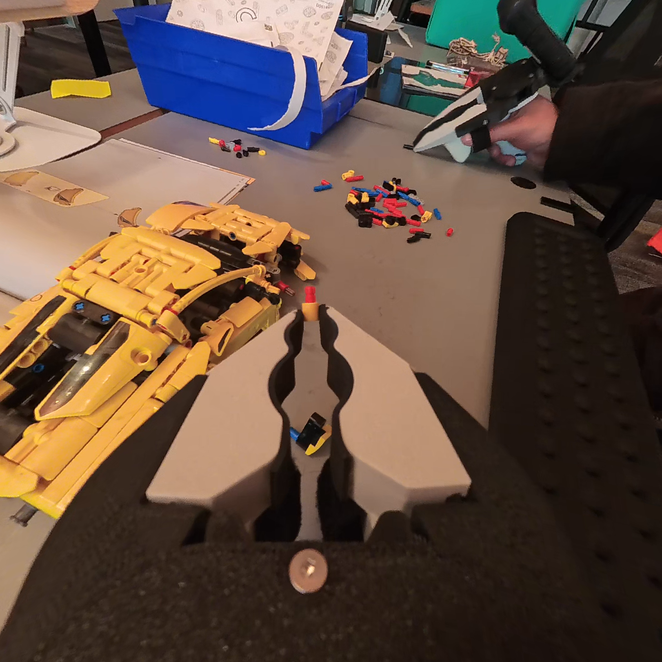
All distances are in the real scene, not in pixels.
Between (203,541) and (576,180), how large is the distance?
57.1 centimetres

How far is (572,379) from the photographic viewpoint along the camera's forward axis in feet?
0.764

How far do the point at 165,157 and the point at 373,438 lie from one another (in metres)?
0.453

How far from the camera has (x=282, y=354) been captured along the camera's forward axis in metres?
0.102

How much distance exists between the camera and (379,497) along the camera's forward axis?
0.220 ft

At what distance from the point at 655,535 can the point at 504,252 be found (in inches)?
10.39

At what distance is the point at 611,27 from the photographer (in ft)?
3.280

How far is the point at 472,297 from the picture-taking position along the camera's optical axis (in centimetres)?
30.7

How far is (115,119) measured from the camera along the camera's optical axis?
0.451m

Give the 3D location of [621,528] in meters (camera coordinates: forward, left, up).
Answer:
(0.171, -0.147, -0.101)

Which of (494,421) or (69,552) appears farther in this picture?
(494,421)

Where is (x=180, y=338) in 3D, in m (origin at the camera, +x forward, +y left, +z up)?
(0.171, 0.080, -0.005)

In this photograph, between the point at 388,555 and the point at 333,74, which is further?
the point at 333,74

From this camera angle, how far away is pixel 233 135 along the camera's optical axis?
0.469m

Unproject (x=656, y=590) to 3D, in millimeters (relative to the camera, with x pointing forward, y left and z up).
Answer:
(154, -150, -121)

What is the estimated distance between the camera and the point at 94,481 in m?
0.063

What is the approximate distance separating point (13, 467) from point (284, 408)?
5.07 inches

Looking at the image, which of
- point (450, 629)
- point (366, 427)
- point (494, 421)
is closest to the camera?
point (450, 629)

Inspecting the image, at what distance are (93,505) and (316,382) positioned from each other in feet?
0.554

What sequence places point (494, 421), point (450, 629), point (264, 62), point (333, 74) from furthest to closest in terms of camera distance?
point (333, 74) → point (264, 62) → point (494, 421) → point (450, 629)

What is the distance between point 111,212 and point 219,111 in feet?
0.866

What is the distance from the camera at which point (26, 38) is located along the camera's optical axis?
8.703 feet
